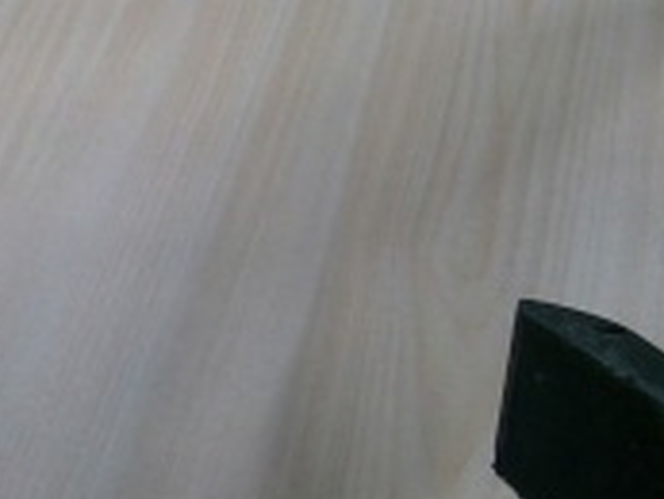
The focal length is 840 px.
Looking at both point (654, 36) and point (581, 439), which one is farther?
point (654, 36)

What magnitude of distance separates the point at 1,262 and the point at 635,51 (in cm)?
19.0

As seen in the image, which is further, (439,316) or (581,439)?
(439,316)

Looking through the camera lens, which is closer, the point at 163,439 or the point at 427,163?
the point at 163,439

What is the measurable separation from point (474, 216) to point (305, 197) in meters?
0.043

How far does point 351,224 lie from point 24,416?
3.74 inches

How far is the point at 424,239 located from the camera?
0.719ft

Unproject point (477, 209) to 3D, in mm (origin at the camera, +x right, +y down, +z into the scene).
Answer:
(36, -10, 227)

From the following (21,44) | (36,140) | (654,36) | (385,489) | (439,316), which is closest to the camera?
(385,489)

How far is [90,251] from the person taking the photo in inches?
8.14

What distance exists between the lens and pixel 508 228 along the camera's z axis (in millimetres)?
224

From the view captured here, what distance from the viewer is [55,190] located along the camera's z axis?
21.7cm

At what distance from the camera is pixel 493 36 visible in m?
0.266

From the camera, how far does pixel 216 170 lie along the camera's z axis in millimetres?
226

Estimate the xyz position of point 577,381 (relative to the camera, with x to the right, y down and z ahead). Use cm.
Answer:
(2.5, 1.4, 9.4)

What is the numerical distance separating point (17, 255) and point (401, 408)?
4.02 inches

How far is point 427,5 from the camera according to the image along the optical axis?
0.271 meters

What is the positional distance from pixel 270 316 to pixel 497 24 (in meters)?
0.124

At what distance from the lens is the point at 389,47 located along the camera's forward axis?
0.259 metres

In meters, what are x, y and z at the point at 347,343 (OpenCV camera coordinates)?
(0.003, 0.022, 0.200)

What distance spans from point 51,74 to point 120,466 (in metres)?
0.126

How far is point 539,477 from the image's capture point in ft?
0.330

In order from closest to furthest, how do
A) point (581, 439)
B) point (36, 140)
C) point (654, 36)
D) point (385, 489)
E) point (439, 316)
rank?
point (581, 439) < point (385, 489) < point (439, 316) < point (36, 140) < point (654, 36)
